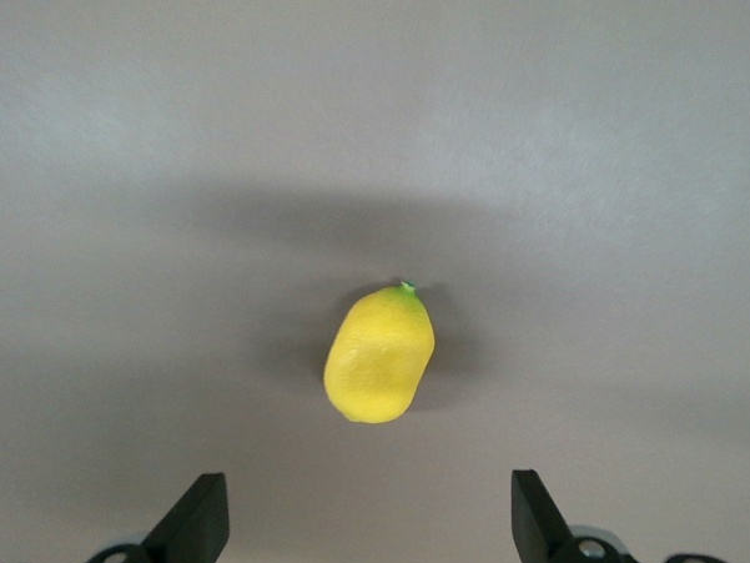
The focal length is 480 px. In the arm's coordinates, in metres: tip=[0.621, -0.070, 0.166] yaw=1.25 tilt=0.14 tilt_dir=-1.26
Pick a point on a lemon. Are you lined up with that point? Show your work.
Lemon: pixel (383, 343)
Going straight down, the gripper lands at: (404, 365)
Offset right in the image ~ -0.012 m
Offset up in the image ~ 0.013 m
Image right, in the arm's axes = (cos(yaw), sin(yaw)) = (cos(1.25), sin(1.25)) = (0.315, 0.949)
Image up, in the arm's axes = (-sin(yaw), cos(yaw)) = (-0.949, 0.315)
Move = offset right * image right + offset up * image up = -0.012 * (0.315, 0.949) + 0.013 * (-0.949, 0.315) = (-0.016, -0.007) m
Target = tip + move = (0.621, -0.070) + (-0.016, -0.007) = (0.605, -0.077) m
Length of the move = sqrt((-0.016)**2 + (-0.007)**2) = 0.017 m
Lined up (within 0.02 m)? 0.017 < 0.02, so yes
